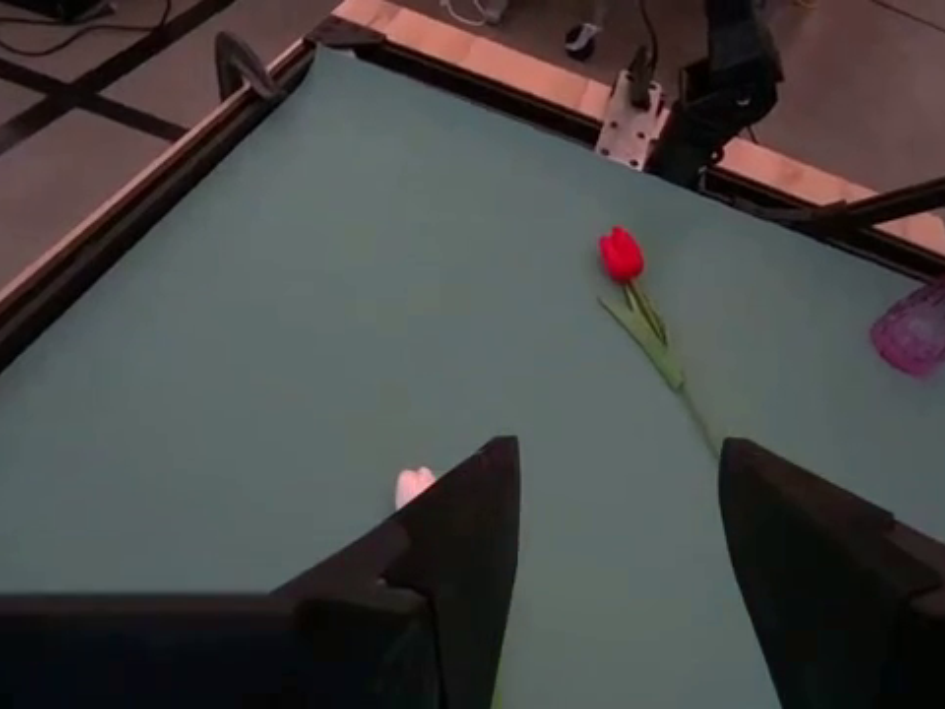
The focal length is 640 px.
<question>So is the leaf near (629, 318) left of the fingers, or right of them? Tell me briefly.</question>
<answer>Right for the leaf near (629, 318).</answer>
<question>tool tip to the red tulip, distance please
Tell me briefly.</question>
<answer>About 44.6 cm from the red tulip.</answer>
<question>how far till the fingertips are even with the leaf near (629, 318)
Tell me briefly.</question>
<answer>Roughly 40.7 cm ahead of the tips.</answer>
